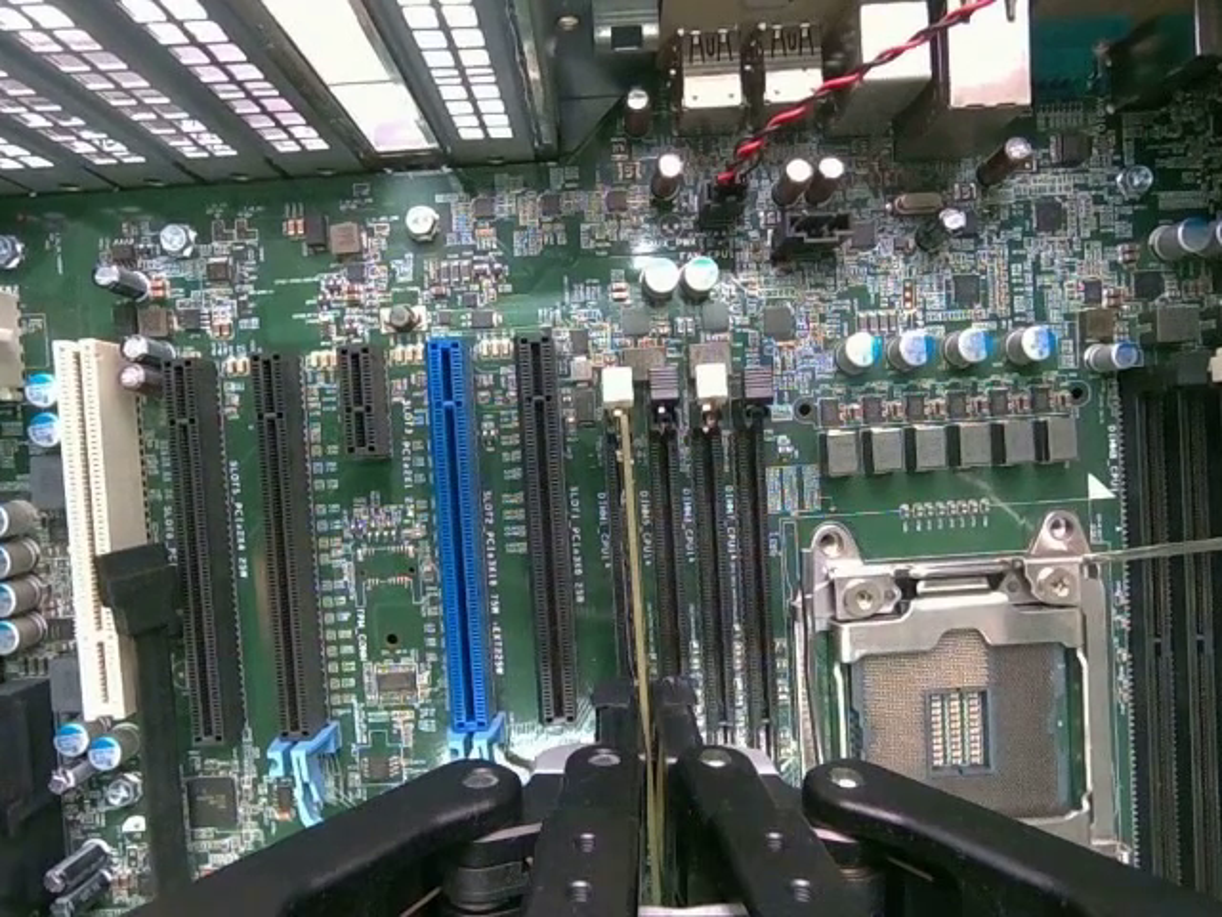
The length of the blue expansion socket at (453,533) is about 9 cm.
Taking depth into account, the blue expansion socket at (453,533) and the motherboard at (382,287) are 6 cm apart.
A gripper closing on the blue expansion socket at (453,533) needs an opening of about 1 cm.
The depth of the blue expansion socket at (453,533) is 17 cm.
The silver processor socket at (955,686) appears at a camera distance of 18 cm.
